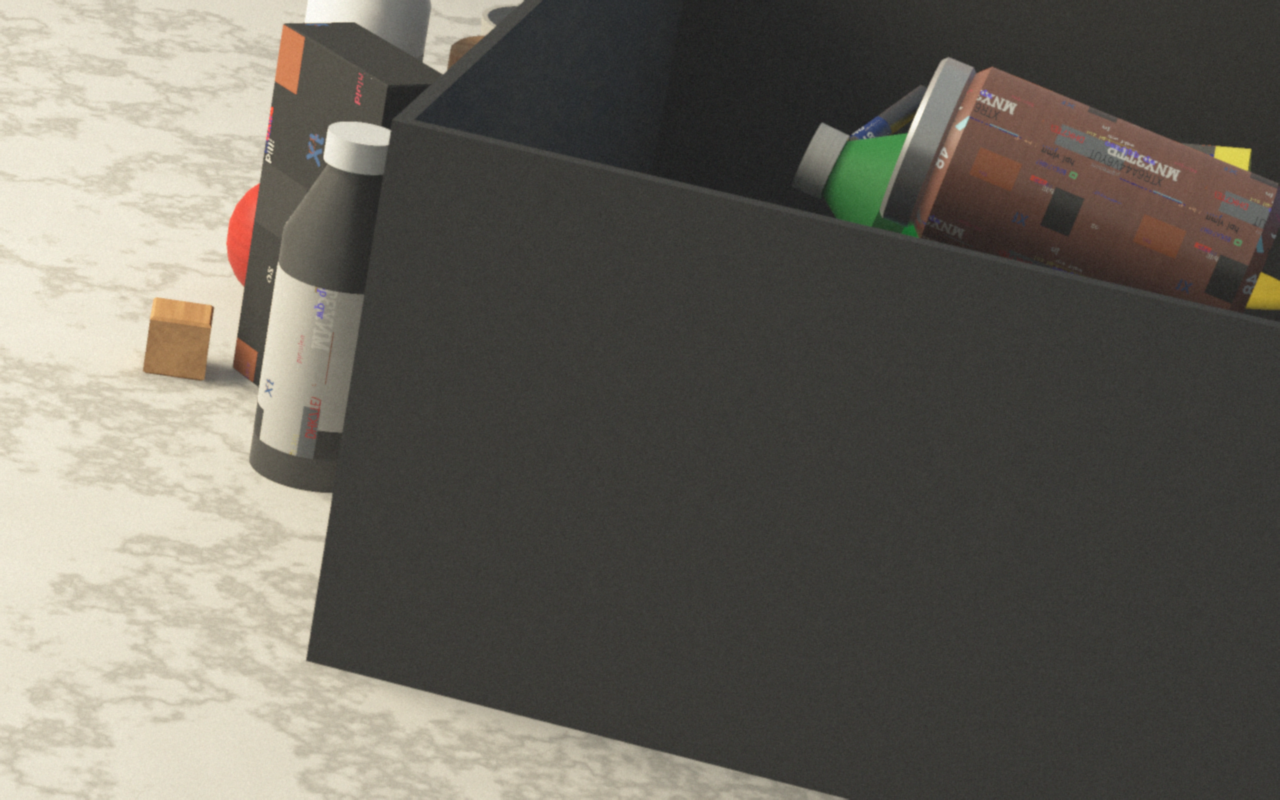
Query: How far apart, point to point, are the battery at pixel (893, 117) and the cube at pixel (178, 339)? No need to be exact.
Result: 0.3 metres.
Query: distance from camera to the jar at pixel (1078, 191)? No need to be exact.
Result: 1.5 metres.
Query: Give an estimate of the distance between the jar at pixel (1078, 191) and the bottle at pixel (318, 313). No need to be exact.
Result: 0.3 metres.
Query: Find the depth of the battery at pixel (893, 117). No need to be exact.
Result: 1.7 metres.
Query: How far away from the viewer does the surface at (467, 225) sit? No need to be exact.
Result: 1.4 metres.
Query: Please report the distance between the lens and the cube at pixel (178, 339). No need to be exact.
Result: 1.7 metres.
